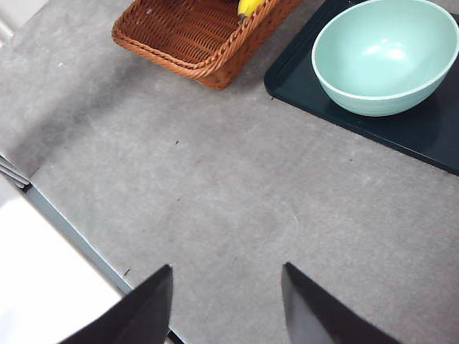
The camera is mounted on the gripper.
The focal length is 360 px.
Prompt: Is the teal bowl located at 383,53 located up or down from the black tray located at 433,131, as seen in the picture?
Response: up

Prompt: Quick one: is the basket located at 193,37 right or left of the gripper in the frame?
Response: left

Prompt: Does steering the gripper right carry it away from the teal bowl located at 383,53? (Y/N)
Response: N

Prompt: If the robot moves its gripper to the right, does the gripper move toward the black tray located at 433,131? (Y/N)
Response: Y

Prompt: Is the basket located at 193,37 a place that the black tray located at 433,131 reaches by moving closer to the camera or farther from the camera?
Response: farther

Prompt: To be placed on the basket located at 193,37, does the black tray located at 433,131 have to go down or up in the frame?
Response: up

